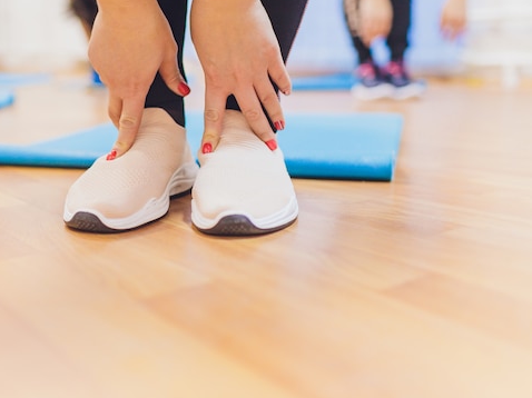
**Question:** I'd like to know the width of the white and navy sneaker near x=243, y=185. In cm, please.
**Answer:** That'd be about 10.6 centimeters.

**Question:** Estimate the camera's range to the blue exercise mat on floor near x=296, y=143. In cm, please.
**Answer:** Somewhere near 152.7 centimeters.

